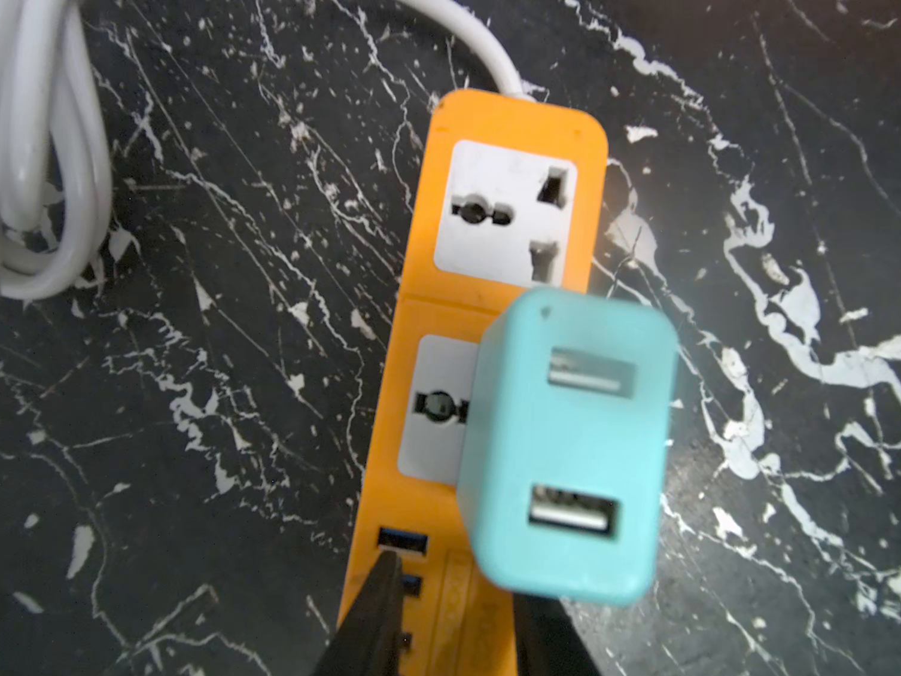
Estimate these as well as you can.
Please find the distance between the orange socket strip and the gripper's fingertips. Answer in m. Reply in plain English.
From the end effector fingertips to the orange socket strip it is 0.016 metres.
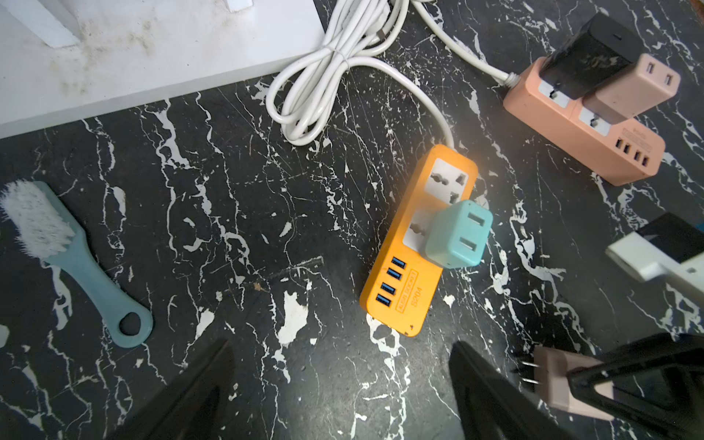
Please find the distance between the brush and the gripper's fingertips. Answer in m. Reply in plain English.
From the end effector fingertips to the brush it is 0.254 metres.
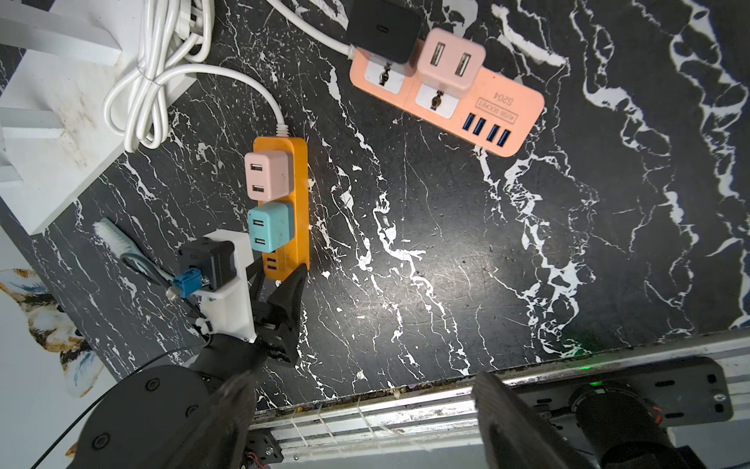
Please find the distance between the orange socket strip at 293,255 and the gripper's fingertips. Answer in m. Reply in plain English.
From the end effector fingertips to the orange socket strip at 293,255 it is 0.230 metres.
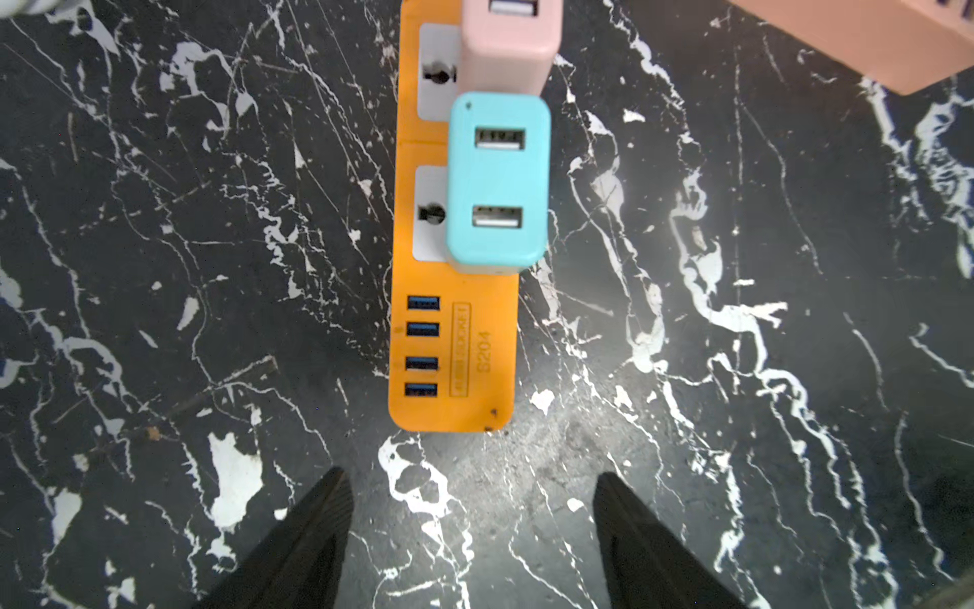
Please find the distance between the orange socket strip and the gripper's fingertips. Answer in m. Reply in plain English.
From the end effector fingertips to the orange socket strip it is 0.055 metres.
